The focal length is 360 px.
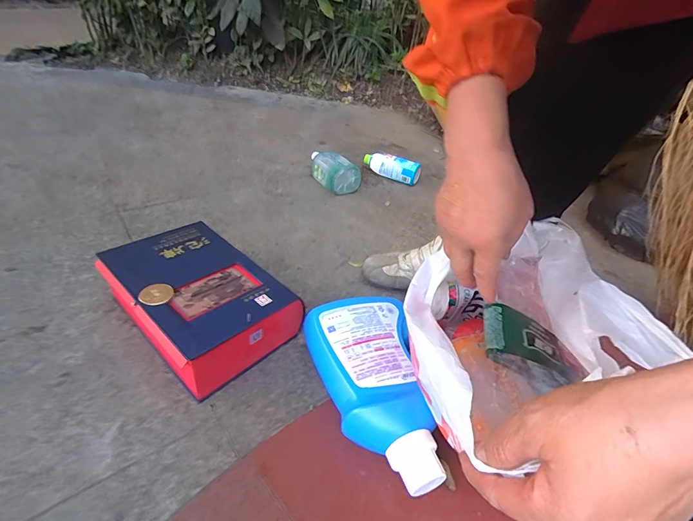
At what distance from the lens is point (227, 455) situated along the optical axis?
450 mm

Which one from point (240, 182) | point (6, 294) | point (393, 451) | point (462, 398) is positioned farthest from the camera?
point (240, 182)

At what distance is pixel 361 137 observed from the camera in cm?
150.6

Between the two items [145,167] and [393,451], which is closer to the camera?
[393,451]

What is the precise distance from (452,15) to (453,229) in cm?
17.0

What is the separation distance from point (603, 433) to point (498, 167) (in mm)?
200

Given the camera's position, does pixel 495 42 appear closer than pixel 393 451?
Yes

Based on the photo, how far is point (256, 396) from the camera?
0.52 meters

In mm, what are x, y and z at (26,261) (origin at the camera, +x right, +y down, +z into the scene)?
(-603, 2, 675)

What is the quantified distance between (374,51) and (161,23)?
53.53 inches

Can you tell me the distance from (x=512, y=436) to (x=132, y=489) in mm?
432

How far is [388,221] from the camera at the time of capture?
965 mm

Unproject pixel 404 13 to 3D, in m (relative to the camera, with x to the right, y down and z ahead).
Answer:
(0.349, -1.493, 2.173)

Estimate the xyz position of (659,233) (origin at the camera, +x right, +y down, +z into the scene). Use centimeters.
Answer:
(60.8, -5.2, 69.7)

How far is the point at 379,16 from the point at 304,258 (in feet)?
6.67

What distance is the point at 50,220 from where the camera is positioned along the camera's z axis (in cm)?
78.2

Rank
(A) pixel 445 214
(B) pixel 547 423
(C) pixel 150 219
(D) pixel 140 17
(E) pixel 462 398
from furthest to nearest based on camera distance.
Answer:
(D) pixel 140 17 → (C) pixel 150 219 → (A) pixel 445 214 → (E) pixel 462 398 → (B) pixel 547 423

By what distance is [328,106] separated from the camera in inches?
73.44

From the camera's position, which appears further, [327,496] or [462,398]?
[327,496]

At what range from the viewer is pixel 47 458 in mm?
425

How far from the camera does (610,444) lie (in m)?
0.16

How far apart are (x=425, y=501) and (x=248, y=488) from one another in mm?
211

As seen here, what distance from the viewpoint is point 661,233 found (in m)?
0.69
